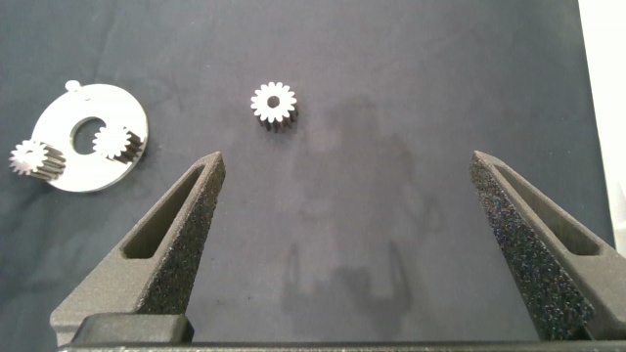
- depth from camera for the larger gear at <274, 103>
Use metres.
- In camera coordinates, the larger gear at <274, 103> has a depth of 0.371 metres.
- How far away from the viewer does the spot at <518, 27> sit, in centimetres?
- The spot at <518, 27> is at a depth of 40.6 centimetres.
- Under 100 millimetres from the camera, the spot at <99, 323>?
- yes
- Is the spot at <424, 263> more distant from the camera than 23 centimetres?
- yes
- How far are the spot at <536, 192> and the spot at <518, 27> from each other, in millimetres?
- Straight-line distance, the spot at <536, 192> to the spot at <518, 27>: 412 millimetres.
